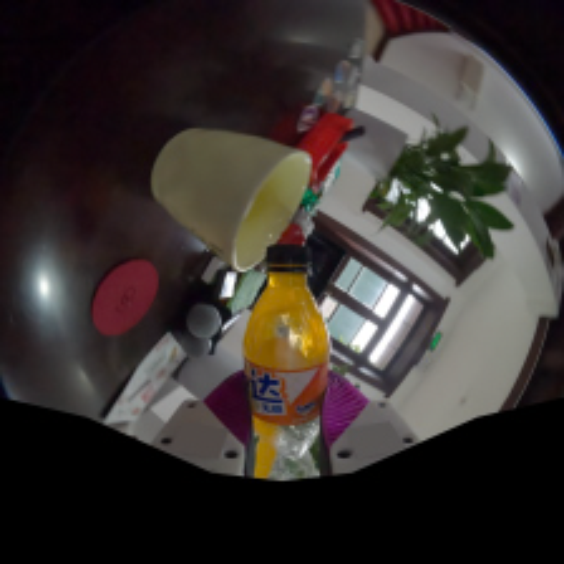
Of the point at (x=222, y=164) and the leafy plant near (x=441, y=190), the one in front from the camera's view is the point at (x=222, y=164).
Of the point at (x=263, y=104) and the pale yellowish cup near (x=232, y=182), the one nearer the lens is the pale yellowish cup near (x=232, y=182).
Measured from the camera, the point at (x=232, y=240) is 115 mm away.
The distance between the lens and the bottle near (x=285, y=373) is 101 mm.
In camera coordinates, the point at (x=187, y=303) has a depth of 320 mm.
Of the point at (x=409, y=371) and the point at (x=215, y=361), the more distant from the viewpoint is the point at (x=409, y=371).
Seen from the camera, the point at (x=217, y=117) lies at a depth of 145 mm.
